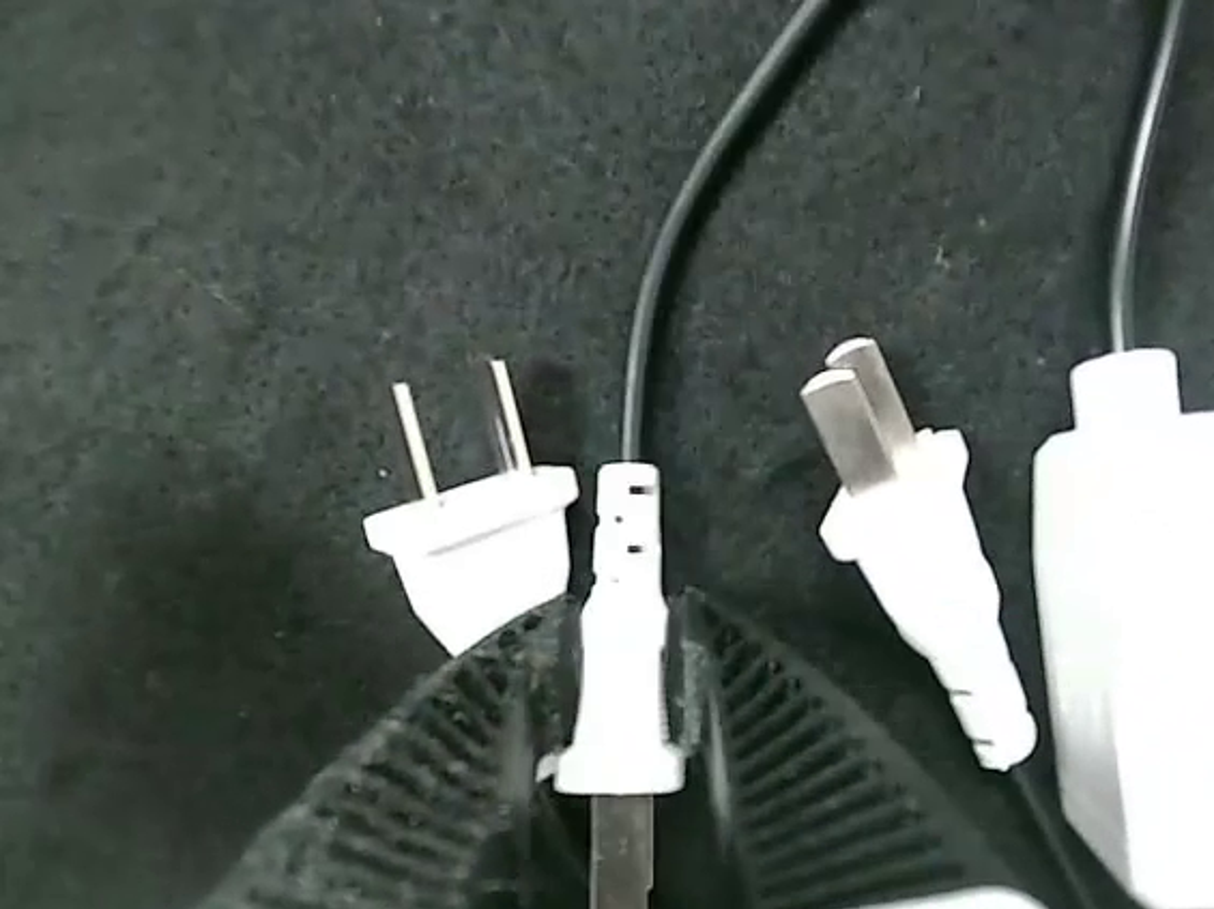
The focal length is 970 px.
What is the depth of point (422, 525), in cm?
11.8
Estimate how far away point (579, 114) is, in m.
0.13
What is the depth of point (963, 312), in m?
0.12
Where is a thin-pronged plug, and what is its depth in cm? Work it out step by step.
Location: (463, 536)
Edge pixels: (381, 552), (527, 457)
Span in pixels = sqrt((527 - 381)^2 + (552 - 457)^2) = 174 px
Physical span ≈ 2.1 cm
Distance from the camera = focal length * physical span / span in pixels = 970 * 2.1 / 174 = 11.7 cm
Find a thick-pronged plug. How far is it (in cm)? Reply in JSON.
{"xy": [929, 564], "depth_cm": 11.2}
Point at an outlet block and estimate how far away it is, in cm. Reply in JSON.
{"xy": [1182, 647], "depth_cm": 9.9}
